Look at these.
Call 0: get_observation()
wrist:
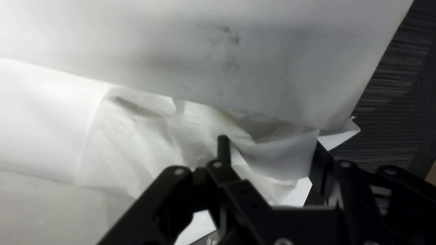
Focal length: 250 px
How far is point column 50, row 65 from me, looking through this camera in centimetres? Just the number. 10.4
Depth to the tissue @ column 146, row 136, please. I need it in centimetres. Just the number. 16.7
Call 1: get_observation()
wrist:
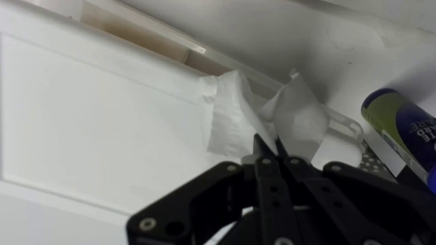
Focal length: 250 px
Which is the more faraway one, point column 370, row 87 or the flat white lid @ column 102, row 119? point column 370, row 87
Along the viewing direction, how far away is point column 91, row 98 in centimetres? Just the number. 21.1
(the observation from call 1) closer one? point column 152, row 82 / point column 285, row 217 point column 285, row 217
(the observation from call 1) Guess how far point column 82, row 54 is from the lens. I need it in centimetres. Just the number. 18.6
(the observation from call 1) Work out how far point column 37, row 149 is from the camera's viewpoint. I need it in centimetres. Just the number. 24.4
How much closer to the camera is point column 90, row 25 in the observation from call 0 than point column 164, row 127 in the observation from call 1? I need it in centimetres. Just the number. 11.9
